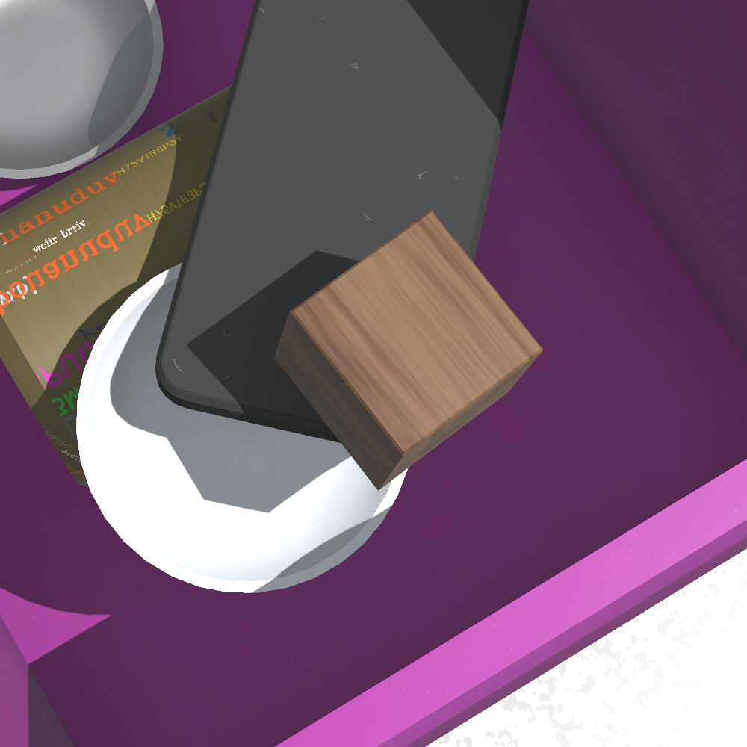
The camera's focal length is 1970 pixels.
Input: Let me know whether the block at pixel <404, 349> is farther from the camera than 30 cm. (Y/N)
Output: Y
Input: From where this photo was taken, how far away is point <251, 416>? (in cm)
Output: 50.0
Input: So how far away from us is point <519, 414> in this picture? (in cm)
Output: 61.8
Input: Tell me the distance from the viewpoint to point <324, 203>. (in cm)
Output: 52.4
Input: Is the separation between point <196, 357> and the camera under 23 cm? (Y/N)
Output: N
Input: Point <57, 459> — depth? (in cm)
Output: 61.3
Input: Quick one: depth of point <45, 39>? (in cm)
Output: 64.1
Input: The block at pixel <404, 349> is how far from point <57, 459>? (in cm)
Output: 18.9
